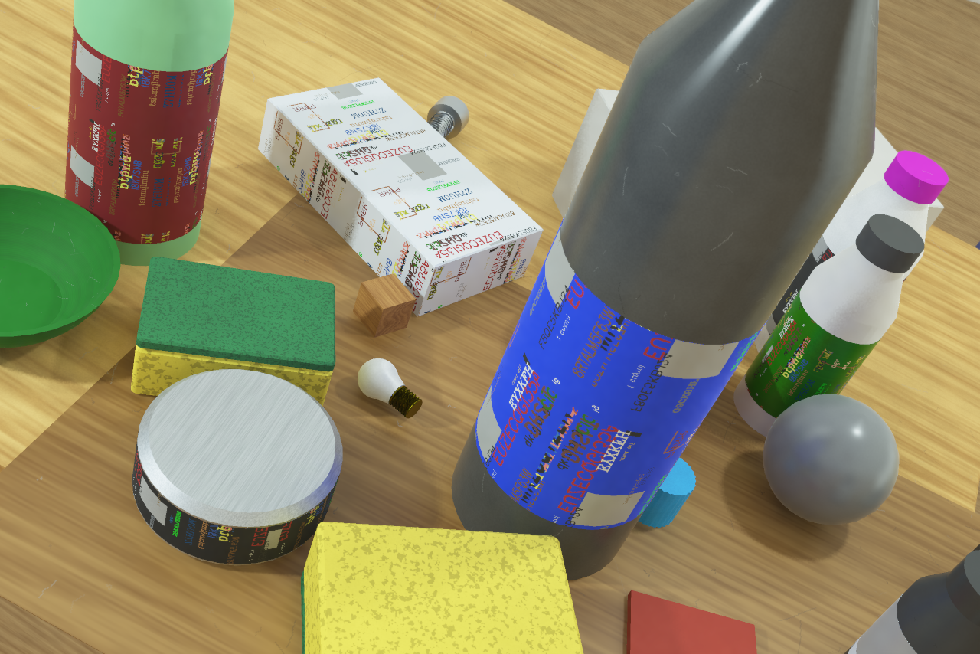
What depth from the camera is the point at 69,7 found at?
709 mm

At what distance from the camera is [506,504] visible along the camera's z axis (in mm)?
471

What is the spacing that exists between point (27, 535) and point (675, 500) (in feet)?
0.942

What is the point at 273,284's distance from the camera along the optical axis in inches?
20.61

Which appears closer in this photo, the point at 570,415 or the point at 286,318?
the point at 570,415

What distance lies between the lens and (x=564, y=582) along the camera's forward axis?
44.5cm

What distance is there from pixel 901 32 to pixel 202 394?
3.578 metres

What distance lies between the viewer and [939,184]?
0.571 metres

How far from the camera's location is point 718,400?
0.618 m

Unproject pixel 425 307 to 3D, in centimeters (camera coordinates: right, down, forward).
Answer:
(-3.5, -1.1, 59.1)

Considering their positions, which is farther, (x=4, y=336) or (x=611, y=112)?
(x=4, y=336)

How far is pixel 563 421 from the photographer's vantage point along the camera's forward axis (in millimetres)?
430

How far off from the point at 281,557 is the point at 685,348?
19.4 centimetres

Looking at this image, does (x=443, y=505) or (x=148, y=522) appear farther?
(x=443, y=505)

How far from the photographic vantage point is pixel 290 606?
444mm

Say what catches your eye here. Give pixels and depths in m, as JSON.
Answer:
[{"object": "bulb", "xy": [387, 387], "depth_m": 0.527}, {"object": "bolt", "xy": [449, 116], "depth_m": 0.714}]

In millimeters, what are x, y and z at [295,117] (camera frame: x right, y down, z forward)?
(-113, -121, 628)

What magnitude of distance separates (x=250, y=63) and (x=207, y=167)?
0.201 meters
